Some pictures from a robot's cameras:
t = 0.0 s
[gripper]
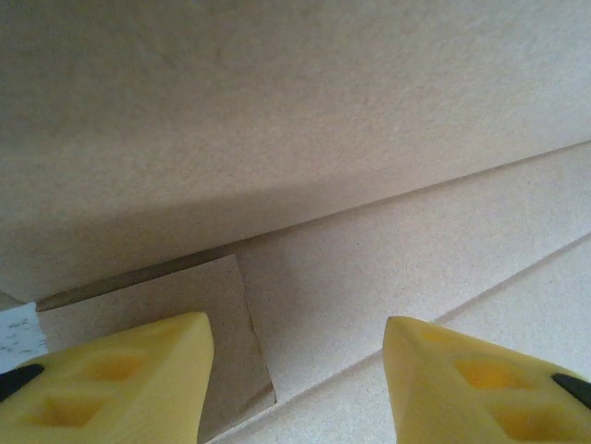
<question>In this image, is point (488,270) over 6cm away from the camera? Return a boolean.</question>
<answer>true</answer>
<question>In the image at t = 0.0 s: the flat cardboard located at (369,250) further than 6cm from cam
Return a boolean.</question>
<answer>true</answer>
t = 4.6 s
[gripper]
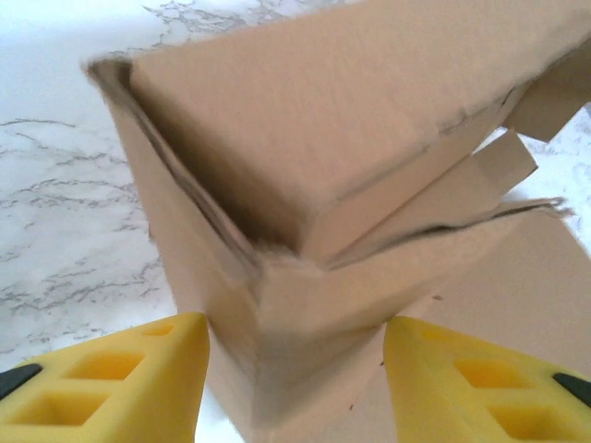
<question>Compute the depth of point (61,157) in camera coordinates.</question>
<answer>19.0cm</answer>
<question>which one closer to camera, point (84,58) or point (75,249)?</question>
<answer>point (75,249)</answer>
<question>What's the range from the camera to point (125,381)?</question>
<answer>6.1cm</answer>
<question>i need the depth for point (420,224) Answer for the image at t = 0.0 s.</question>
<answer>13.8cm</answer>
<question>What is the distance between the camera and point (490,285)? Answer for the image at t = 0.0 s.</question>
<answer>15.7cm</answer>
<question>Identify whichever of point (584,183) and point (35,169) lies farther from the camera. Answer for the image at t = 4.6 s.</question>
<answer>point (584,183)</answer>
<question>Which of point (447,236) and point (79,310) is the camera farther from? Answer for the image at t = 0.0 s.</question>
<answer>point (447,236)</answer>
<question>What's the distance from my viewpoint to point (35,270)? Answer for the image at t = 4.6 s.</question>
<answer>16.8cm</answer>
